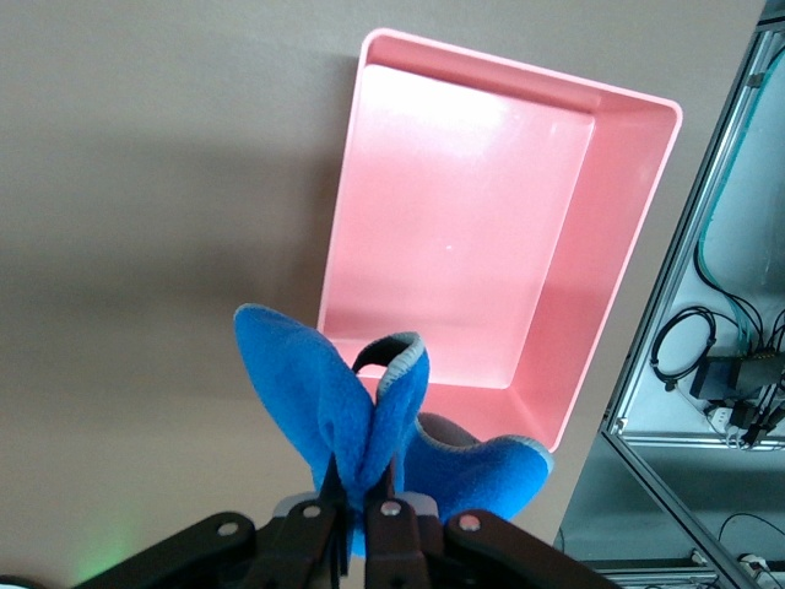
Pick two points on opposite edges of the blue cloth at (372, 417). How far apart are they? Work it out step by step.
True size: about 5.6 cm
Opposite edges: (315, 482), (427, 356)
Size in pixels = sqrt((427 - 315)^2 + (482 - 356)^2) = 169 px
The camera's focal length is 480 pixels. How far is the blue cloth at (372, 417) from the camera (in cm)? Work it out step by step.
Distance = focal length * true size / size in pixels = 480 * 5.6 / 169 = 15.9 cm
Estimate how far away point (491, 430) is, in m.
0.466
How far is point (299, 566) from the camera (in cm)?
8.9
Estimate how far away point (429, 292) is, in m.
0.477
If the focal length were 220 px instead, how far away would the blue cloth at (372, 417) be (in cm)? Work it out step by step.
Distance = focal length * true size / size in pixels = 220 * 5.6 / 169 = 7.3 cm
